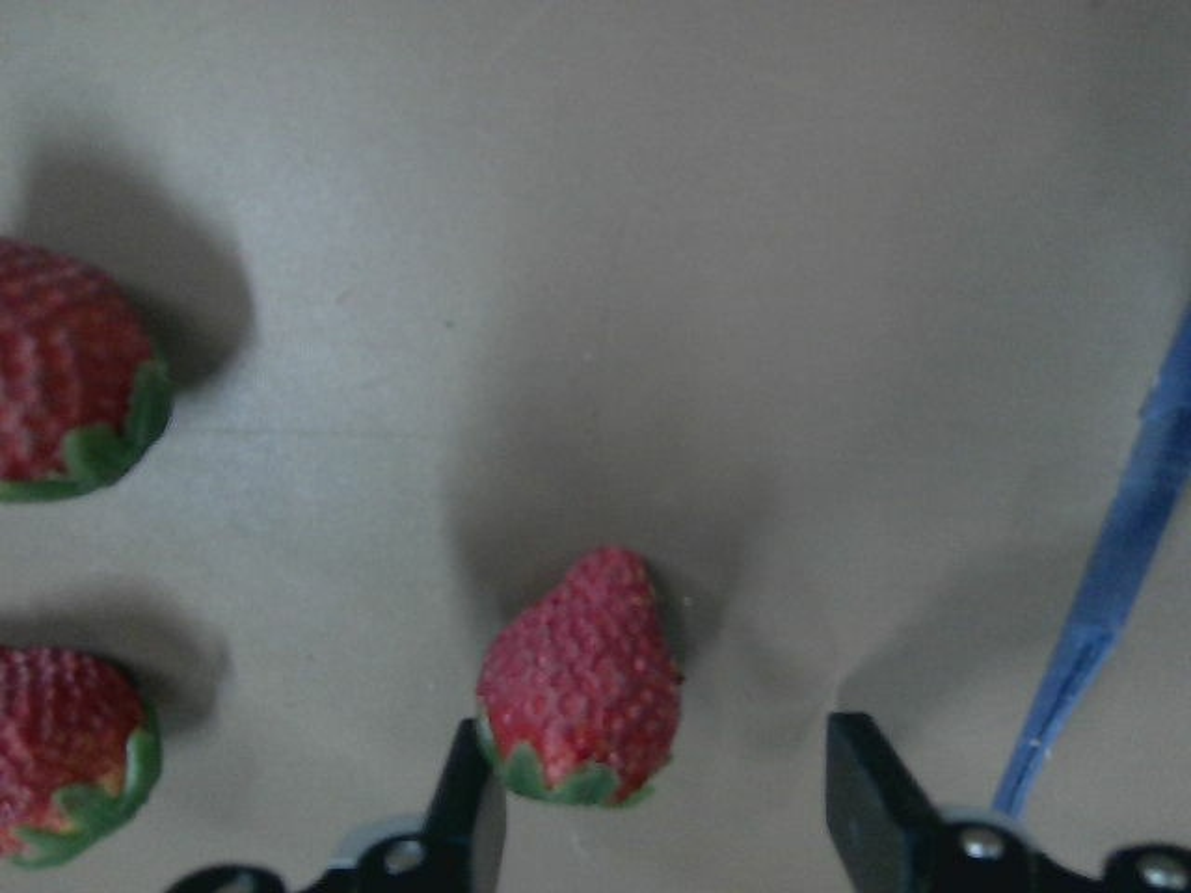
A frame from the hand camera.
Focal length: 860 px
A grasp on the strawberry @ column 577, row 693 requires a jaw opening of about 1.1 inches.
